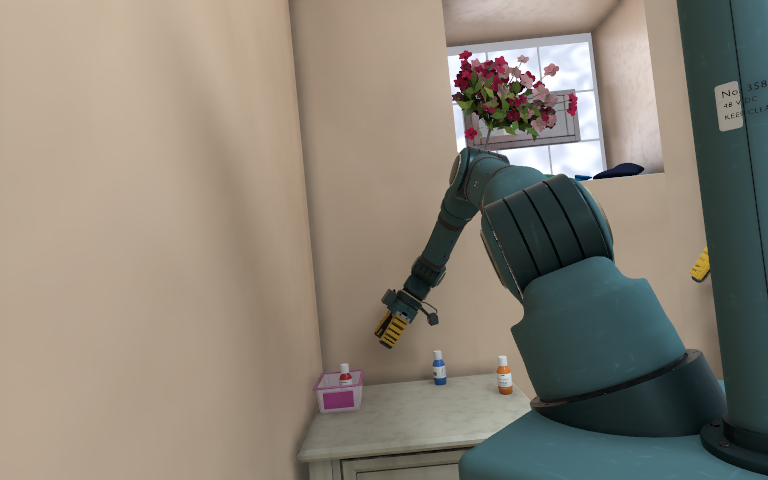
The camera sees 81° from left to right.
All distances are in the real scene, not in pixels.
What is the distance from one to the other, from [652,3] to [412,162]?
810mm

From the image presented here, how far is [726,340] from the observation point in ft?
1.05

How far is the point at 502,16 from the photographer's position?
4.603 feet

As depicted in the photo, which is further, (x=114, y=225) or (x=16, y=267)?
(x=114, y=225)

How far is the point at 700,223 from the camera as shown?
4.060ft

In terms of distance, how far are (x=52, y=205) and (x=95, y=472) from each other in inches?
7.13

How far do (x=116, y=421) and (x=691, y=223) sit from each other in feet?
4.58

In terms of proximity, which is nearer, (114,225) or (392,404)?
(114,225)

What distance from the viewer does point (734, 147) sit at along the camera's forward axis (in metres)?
0.31

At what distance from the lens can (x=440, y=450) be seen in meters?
0.84

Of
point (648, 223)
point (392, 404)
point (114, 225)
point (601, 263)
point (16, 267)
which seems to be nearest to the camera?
point (16, 267)

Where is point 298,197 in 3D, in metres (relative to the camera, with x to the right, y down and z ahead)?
(-0.216, -0.107, 1.132)

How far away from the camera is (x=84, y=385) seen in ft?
0.99

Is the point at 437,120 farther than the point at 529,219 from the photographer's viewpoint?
Yes

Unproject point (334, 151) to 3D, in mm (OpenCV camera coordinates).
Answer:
(-139, -248, 1255)

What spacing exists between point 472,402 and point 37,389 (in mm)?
881

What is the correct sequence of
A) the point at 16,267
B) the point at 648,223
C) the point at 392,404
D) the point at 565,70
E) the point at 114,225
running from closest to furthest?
1. the point at 16,267
2. the point at 114,225
3. the point at 392,404
4. the point at 648,223
5. the point at 565,70

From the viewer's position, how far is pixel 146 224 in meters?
0.40

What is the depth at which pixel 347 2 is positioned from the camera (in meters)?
1.27

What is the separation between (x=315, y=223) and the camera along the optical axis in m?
1.25

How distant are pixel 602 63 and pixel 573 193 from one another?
133.8 cm

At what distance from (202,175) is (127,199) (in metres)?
0.17

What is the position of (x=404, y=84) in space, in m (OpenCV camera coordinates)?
(0.058, -0.437, 1.260)
